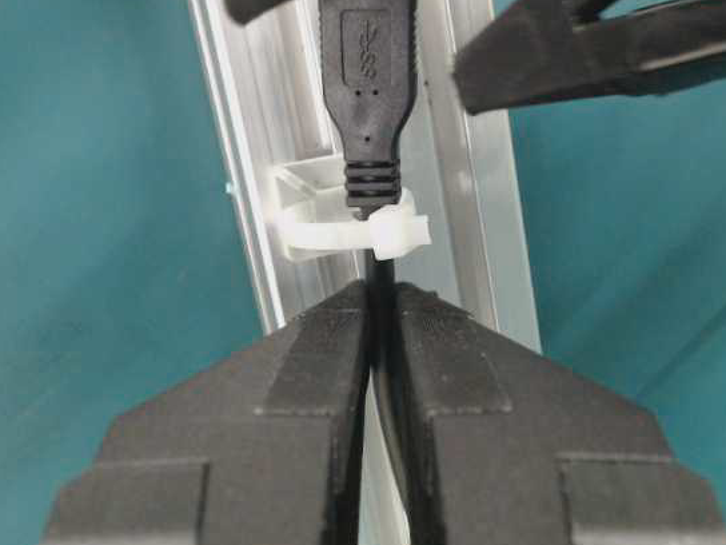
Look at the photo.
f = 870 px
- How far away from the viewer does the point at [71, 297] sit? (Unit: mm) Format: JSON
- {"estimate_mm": 196}
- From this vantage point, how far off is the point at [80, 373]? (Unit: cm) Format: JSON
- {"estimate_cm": 20.0}
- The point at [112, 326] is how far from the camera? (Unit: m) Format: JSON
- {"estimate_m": 0.200}
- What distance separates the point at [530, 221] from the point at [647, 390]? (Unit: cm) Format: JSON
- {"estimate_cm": 6.5}
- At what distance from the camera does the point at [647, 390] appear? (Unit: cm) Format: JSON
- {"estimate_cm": 24.8}
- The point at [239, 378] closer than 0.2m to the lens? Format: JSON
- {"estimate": true}
